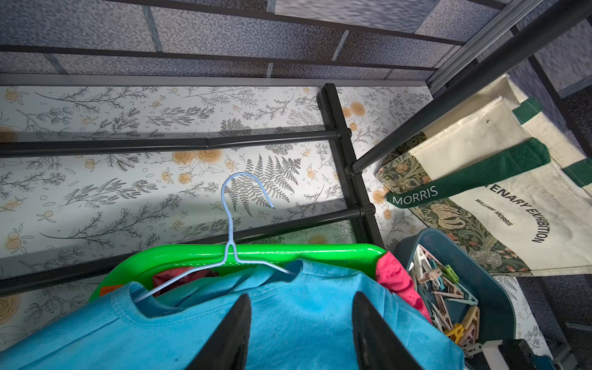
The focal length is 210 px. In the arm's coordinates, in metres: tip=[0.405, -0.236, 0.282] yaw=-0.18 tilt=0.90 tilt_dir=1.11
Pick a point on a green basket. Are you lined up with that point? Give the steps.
Green basket: pixel (256, 253)
Going straight down, the gripper lands at: (252, 285)
Error right in the picture: about 0.000 m
Error up in the picture: about 0.034 m
Picture right, in the arm's axes = (cos(yaw), sin(yaw)) = (cos(-0.18), sin(-0.18)) = (0.984, -0.179)
Picture up, in the arm's axes = (-sin(yaw), cos(yaw)) = (0.179, 0.984)
Move = error right * picture right + error up * picture up = 0.000 * (0.984, -0.179) + 0.034 * (0.179, 0.984) = (0.006, 0.033) m
Goal = tip + move = (0.405, -0.236) + (0.006, 0.033) = (0.411, -0.203) m
Distance to move = sqrt(0.006^2 + 0.033^2) = 0.034 m
Lined up (within 0.02 m)? 0.034 >= 0.02, so no
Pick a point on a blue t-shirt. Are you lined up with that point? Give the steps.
Blue t-shirt: pixel (288, 320)
Going straight down, the gripper lands at: (252, 285)
Error right in the picture: about 0.045 m
Error up in the picture: about -0.036 m
Picture right, in the arm's axes = (cos(yaw), sin(yaw)) = (cos(-0.18), sin(-0.18)) = (0.984, -0.179)
Picture up, in the arm's axes = (-sin(yaw), cos(yaw)) = (0.179, 0.984)
Move = error right * picture right + error up * picture up = 0.045 * (0.984, -0.179) + (-0.036) * (0.179, 0.984) = (0.038, -0.043) m
Goal = tip + move = (0.405, -0.236) + (0.038, -0.043) = (0.443, -0.279) m
Distance to move = sqrt(0.038^2 + (-0.043)^2) = 0.057 m
Lined up (within 0.02 m)? 0.057 >= 0.02, so no
